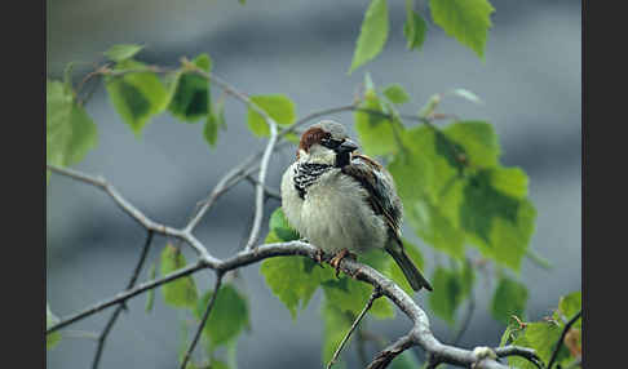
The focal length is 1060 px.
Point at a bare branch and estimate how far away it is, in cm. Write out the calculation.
Location: (135, 210)
Opposite edges: (48, 164), (217, 259)
Apparent size = √((217 − 48)² + (259 − 164)²) = 194 px
Actual size ≈ 13.3 cm
Depth = focal length × actual size ÷ apparent size = 1060 × 13.3 ÷ 194 = 72.7 cm
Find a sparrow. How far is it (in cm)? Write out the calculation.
Location: (344, 200)
Opposite edges: (299, 142), (416, 290)
Apparent size = √((416 − 299)² + (290 − 142)²) = 189 px
Actual size ≈ 12.3 cm
Depth = focal length × actual size ÷ apparent size = 1060 × 12.3 ÷ 189 = 69.0 cm
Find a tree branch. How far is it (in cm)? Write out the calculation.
Location: (128, 294)
Opposite edges: (45, 330), (206, 262)
Apparent size = √((206 − 45)² + (330 − 262)²) = 175 px
Actual size ≈ 11.0 cm
Depth = focal length × actual size ÷ apparent size = 1060 × 11.0 ÷ 175 = 66.6 cm
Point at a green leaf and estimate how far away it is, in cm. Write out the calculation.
Location: (66, 127)
Opposite edges: (57, 81), (74, 163)
Apparent size = √((74 − 57)² + (163 − 81)²) = 84 px
Actual size ≈ 6.1 cm
Depth = focal length × actual size ÷ apparent size = 1060 × 6.1 ÷ 84 = 77.0 cm
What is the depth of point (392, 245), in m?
0.691
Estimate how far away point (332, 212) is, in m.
0.677
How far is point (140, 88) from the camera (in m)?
0.798
